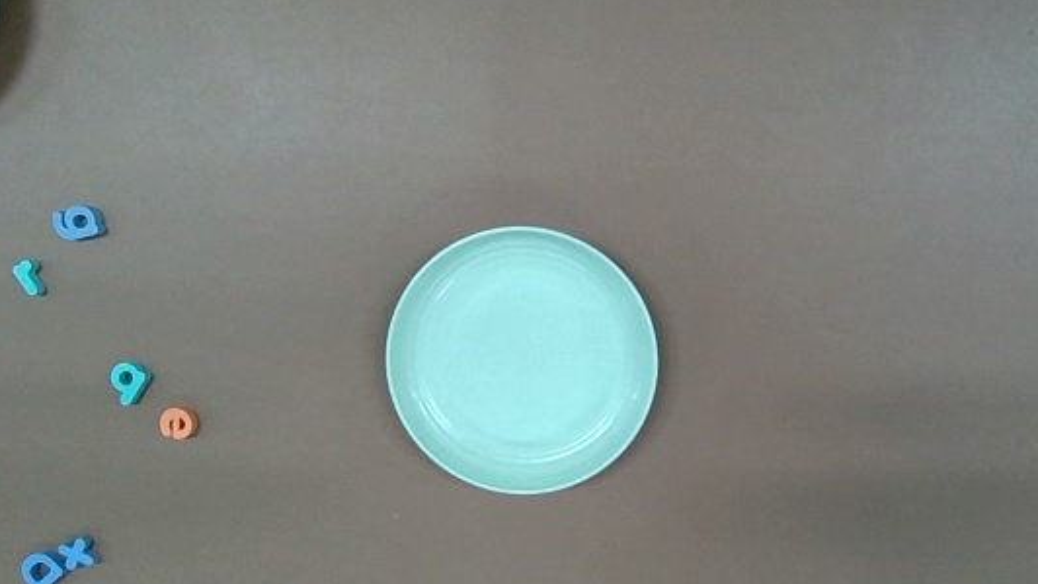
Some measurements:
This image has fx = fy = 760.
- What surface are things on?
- A plain brown surface
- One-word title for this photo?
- Tableware
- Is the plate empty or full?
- The plate is empty.
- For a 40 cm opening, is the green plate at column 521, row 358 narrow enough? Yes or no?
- yes
